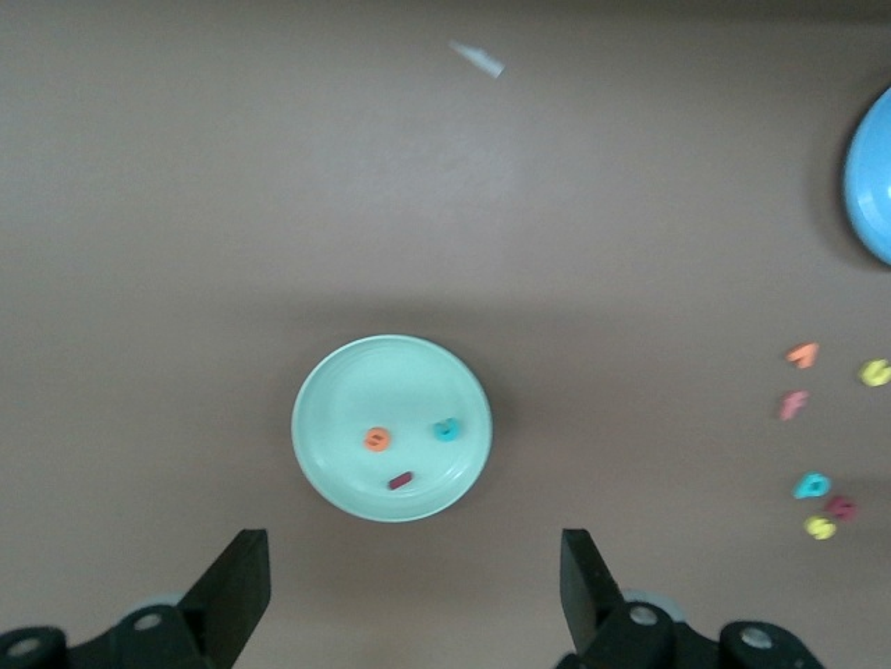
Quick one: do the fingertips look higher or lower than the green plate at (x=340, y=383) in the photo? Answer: lower
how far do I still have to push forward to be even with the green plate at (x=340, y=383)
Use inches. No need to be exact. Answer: 15
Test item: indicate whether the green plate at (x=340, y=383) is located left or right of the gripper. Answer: left
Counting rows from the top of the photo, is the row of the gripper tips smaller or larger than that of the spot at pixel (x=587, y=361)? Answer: larger
